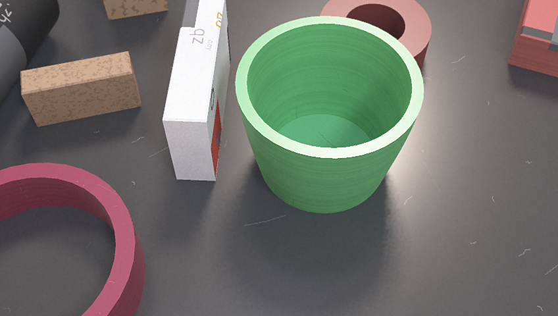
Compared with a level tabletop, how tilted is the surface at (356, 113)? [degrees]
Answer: Approximately 79 deg
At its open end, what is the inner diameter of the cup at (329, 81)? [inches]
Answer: Approximately 2.7 in
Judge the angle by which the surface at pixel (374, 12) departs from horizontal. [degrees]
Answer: Approximately 90 deg
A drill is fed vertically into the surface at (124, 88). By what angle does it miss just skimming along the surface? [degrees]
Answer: Approximately 0 deg
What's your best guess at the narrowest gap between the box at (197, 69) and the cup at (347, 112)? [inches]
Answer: Approximately 0.5 in
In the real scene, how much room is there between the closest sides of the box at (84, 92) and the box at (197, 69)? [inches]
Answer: Approximately 1.0 in
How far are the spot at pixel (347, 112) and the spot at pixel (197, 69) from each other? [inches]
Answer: Approximately 3.2 in
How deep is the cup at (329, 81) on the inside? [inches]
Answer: Approximately 2.1 in
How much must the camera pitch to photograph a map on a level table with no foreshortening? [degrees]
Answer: Approximately 35 deg
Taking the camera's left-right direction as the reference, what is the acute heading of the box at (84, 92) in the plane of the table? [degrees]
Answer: Approximately 15 deg
